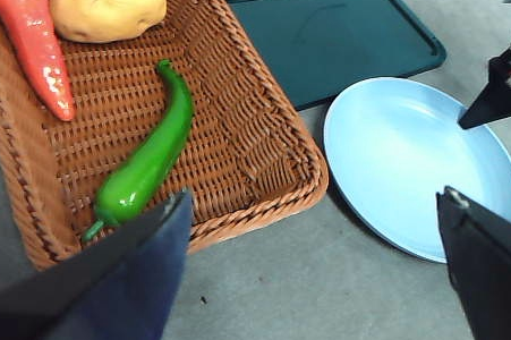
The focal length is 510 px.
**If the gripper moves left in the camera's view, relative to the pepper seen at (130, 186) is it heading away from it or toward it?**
Toward it

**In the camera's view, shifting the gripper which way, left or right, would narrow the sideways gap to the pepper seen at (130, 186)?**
Left

